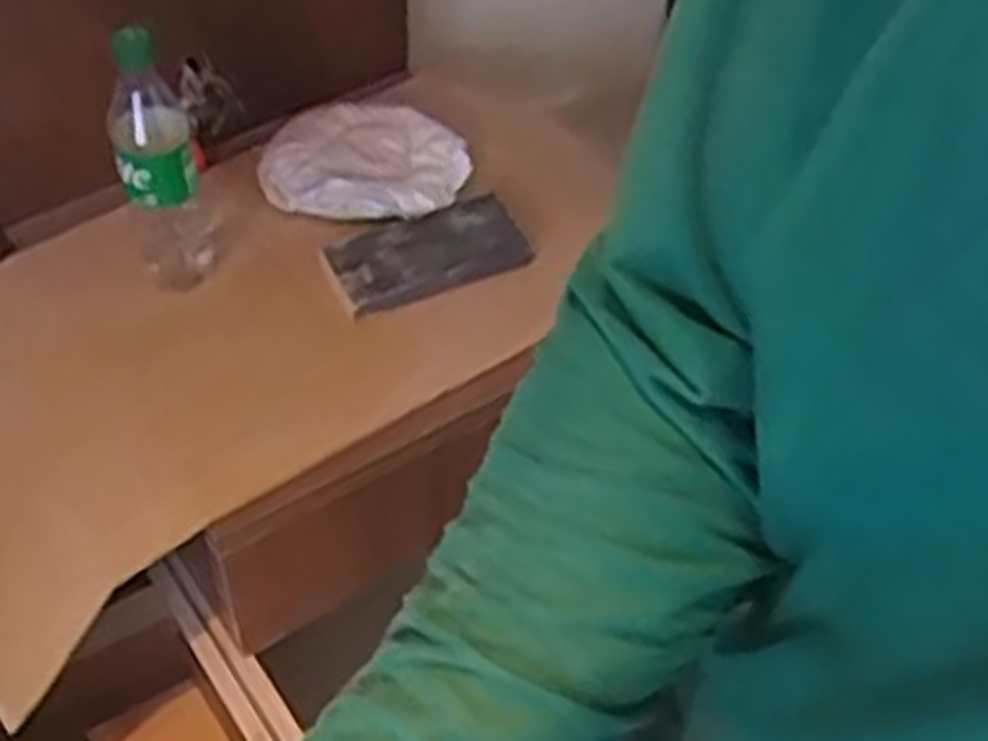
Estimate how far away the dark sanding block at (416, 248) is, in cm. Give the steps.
Endpoints: (336, 284), (518, 225)
True size: about 17.1 cm
Apparent size = sqrt((518 - 336)^2 + (284 - 225)^2) = 191 px
Focal length: about 1300 px
Distance = focal length * true size / apparent size = 1300 * 17.1 / 191 = 116.4 cm
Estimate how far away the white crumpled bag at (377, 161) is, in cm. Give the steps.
Endpoints: (257, 162), (472, 162)
True size: about 20.2 cm
Apparent size = 472 - 257 = 215 px
Distance = focal length * true size / apparent size = 1300 * 20.2 / 215 = 122.1 cm
